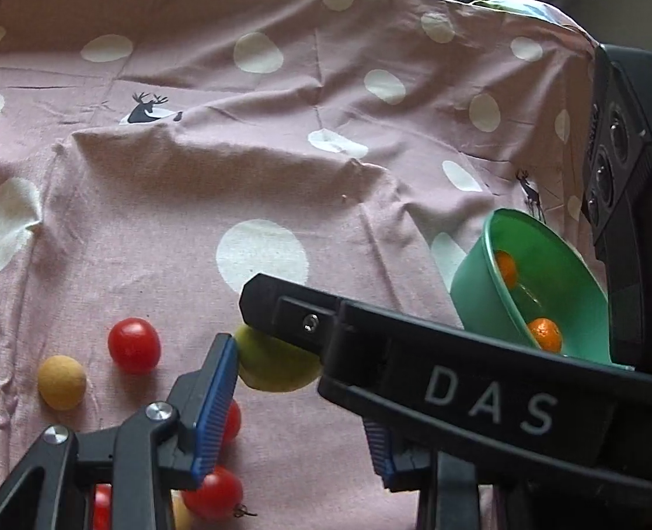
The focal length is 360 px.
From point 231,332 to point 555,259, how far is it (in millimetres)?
335

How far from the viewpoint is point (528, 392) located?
39 mm

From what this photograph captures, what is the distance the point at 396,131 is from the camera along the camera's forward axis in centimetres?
46.2

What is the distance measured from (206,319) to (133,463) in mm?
156

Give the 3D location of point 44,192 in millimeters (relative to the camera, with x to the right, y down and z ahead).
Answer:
(-172, -44, 167)

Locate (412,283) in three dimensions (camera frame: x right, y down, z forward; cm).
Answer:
(6.5, 1.4, 26.4)

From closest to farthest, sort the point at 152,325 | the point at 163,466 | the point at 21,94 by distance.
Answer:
the point at 163,466 < the point at 152,325 < the point at 21,94

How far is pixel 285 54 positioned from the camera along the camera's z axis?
41.4cm

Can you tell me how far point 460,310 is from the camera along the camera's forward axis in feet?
0.86

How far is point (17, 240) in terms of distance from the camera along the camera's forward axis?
14.3cm

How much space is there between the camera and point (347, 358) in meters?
0.06

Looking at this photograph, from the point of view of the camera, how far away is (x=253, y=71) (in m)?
0.39

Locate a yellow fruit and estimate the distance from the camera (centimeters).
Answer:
(62, 382), 13.0 centimeters

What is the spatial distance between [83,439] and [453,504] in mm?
81

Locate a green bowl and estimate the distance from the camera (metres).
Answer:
(475,282), 0.252 metres

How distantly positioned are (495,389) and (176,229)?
0.23 meters

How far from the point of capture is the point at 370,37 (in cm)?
48.4

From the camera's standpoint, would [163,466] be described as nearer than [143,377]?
Yes

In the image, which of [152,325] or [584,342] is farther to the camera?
[584,342]
